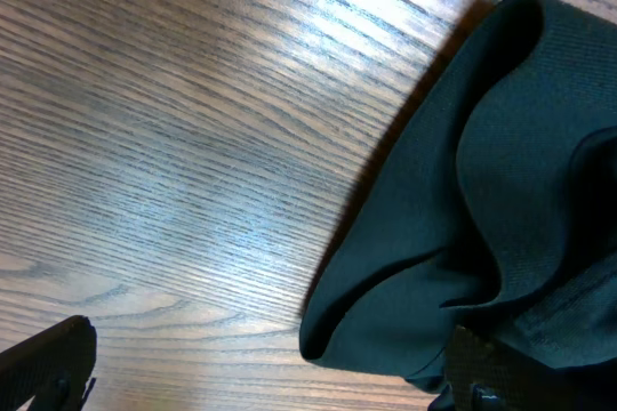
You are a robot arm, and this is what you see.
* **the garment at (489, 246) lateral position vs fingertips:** 3.7 inches right
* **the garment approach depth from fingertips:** 2.6 inches
